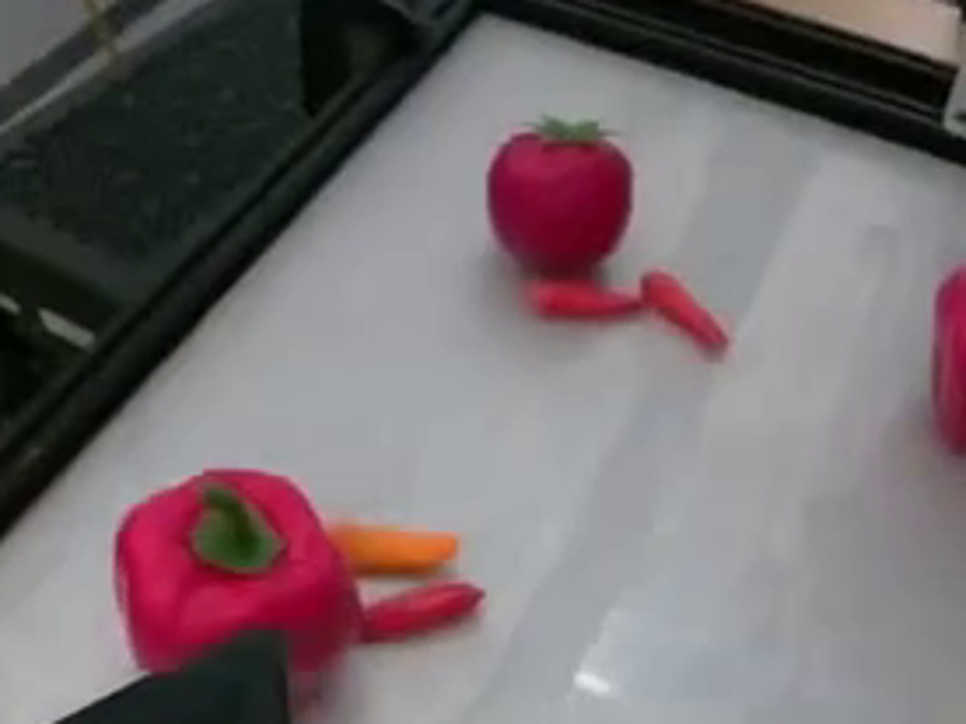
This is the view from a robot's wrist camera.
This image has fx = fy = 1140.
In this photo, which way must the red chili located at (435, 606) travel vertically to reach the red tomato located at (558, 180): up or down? up
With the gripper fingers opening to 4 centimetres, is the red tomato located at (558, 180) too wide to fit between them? yes
